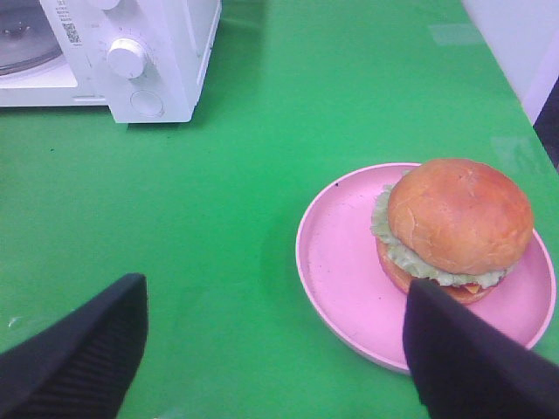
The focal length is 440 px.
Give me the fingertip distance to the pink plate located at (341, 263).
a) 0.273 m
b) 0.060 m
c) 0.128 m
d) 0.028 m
a
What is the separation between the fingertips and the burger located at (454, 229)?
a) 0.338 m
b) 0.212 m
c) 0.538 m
b
